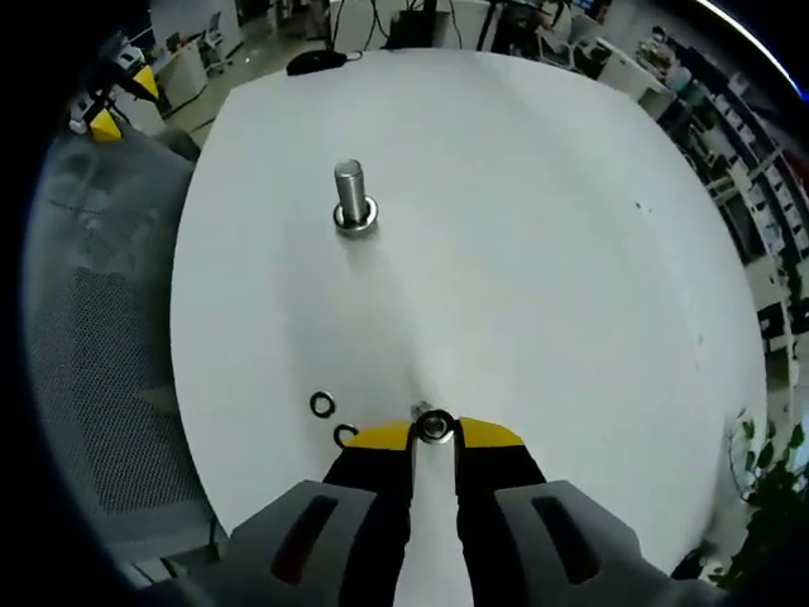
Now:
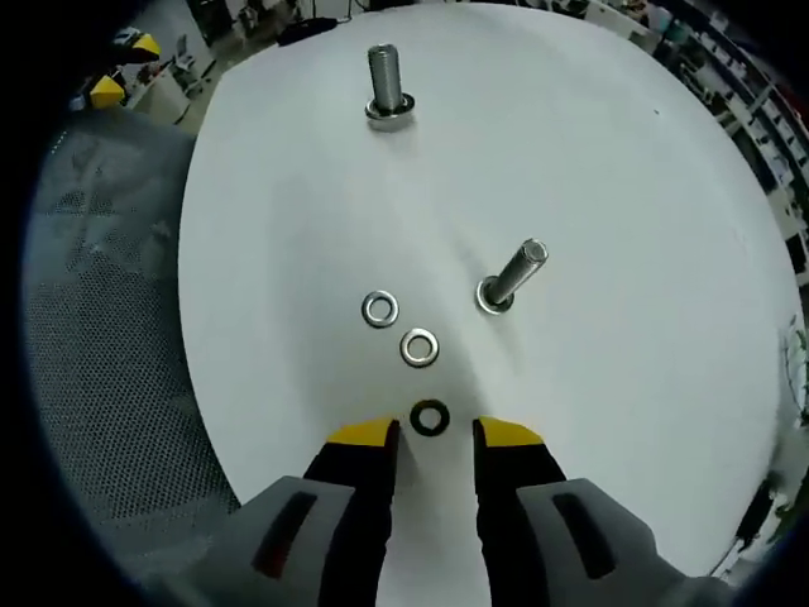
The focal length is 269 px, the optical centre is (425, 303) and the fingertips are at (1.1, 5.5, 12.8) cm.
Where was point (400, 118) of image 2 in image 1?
[363, 229]
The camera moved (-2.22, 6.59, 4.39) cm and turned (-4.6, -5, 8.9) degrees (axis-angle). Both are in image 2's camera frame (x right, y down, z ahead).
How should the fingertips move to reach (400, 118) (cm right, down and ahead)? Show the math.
Match in image 1: (363, 229)
Lens distortion: too large to triangulate
Estimated depth ≈ 15.8 cm
Right of the camera ≈ -1.8 cm
Down from the camera ≈ -13.2 cm
Offset = (right, down, depth) − fingertips = (-1.8, -13.2, 15.8) − (1.1, 5.5, 12.8) = (-2.9, -18.7, 3.0) cm
Would closing now pinch that exact spot? no
